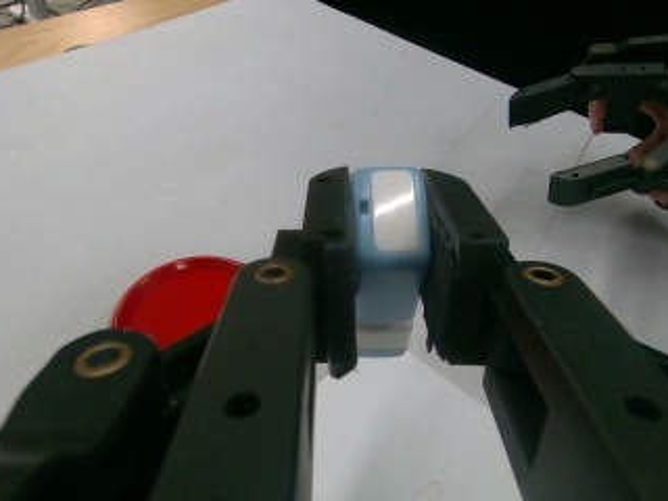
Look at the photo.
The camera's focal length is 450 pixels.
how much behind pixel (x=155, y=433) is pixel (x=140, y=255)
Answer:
18.1 cm.
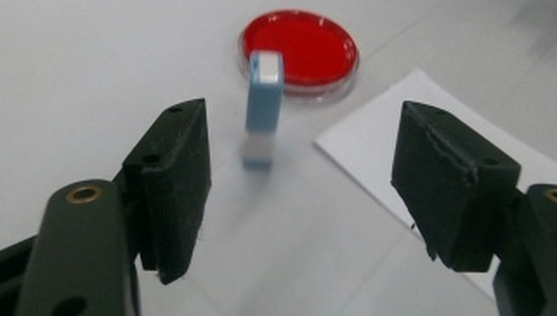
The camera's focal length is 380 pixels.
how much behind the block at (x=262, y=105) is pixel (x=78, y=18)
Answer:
8.9 cm.
